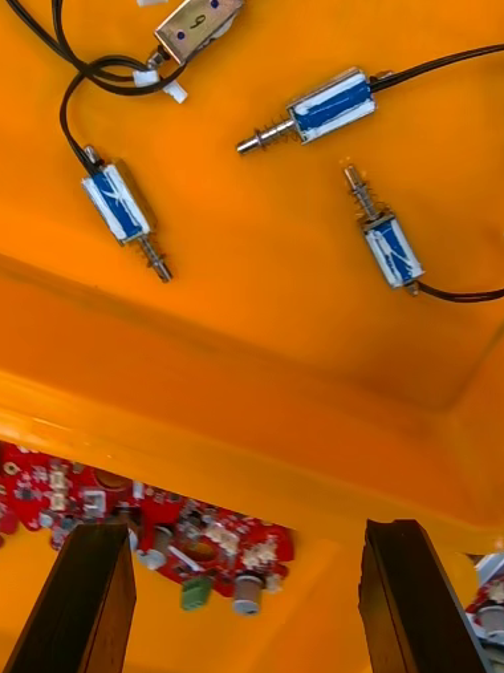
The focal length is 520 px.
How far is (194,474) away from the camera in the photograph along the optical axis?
196mm

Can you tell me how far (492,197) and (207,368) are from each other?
0.137 metres

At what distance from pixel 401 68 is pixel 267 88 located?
0.050m

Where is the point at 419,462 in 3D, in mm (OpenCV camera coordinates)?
(72, 54, 228)

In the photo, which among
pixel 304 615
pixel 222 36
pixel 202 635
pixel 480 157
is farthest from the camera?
pixel 202 635

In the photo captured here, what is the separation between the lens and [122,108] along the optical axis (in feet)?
0.628

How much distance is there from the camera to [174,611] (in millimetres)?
342

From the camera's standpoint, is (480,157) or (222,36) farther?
(480,157)

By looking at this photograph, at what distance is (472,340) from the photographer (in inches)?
9.58

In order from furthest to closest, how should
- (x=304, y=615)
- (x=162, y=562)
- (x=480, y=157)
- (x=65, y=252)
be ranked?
(x=304, y=615), (x=162, y=562), (x=65, y=252), (x=480, y=157)

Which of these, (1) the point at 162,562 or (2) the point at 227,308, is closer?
(2) the point at 227,308

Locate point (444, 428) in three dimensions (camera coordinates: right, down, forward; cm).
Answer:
(9.3, 4.4, 25.4)

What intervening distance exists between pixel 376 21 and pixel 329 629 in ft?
0.979

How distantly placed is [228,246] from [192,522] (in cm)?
15.3

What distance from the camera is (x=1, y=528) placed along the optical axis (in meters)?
0.282

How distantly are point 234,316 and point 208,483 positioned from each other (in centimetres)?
7.4

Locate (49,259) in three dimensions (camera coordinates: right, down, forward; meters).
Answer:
(-0.087, -0.033, 0.222)

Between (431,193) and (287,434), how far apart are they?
4.45 inches

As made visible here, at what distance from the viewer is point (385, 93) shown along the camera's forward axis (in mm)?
188

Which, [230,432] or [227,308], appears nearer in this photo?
[230,432]

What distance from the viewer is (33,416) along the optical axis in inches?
7.18

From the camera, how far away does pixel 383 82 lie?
17.7 centimetres

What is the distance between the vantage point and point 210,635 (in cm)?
35.6
